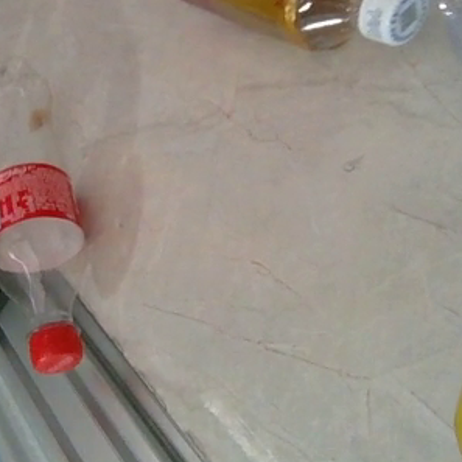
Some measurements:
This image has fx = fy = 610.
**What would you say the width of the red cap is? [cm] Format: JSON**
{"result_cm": 2.9}

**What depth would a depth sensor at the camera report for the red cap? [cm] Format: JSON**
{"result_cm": 33.7}

